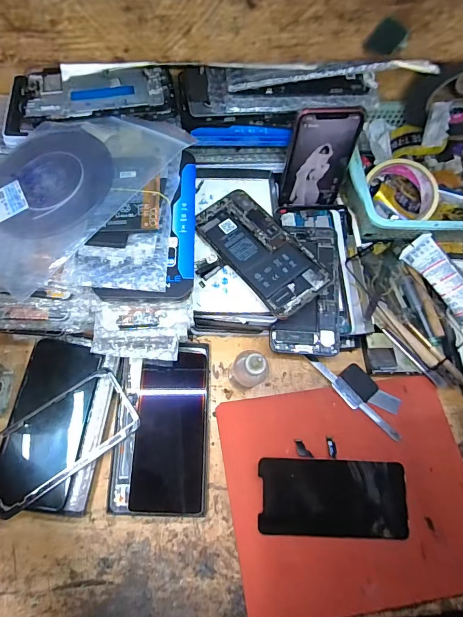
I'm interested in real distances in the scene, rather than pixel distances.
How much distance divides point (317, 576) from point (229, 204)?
0.385 metres

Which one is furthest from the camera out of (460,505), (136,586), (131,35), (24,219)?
(460,505)

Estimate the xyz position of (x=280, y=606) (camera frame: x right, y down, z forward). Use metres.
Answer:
(0.043, 0.270, 0.361)

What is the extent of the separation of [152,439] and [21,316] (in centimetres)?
17.4

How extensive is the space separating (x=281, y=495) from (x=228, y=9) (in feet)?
1.333

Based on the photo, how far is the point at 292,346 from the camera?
43.6 centimetres

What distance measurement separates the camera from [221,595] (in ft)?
1.180

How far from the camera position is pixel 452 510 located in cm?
41.0

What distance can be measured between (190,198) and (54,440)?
276 mm

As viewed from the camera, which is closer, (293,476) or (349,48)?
(349,48)

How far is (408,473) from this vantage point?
16.35 inches

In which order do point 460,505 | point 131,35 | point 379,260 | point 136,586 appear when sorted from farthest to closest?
point 379,260 > point 460,505 > point 136,586 > point 131,35

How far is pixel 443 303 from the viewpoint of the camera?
18.76 inches

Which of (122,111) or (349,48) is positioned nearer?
(349,48)

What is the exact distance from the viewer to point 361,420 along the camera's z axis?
43.1 cm

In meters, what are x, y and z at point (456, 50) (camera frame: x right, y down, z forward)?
(0.049, -0.057, 0.087)

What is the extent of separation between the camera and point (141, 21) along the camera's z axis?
70 millimetres

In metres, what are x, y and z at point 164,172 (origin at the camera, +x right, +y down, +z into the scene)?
(-0.064, -0.129, 0.349)

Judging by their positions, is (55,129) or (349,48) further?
(55,129)

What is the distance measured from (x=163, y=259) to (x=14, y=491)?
262 mm

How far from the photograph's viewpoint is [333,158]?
17.67 inches

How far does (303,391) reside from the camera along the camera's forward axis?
0.443 metres

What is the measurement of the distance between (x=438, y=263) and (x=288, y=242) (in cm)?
19.5
